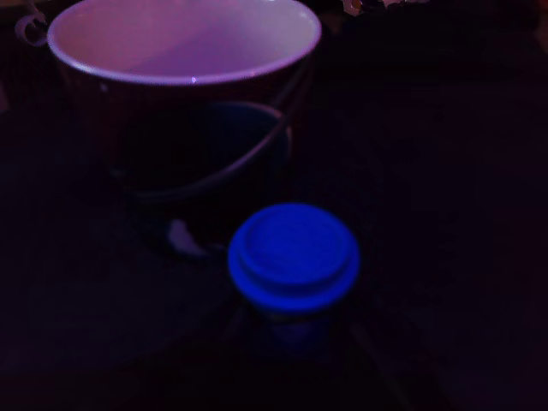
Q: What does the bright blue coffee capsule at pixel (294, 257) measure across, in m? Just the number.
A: 0.036
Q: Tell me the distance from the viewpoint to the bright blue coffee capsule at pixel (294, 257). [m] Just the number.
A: 0.104
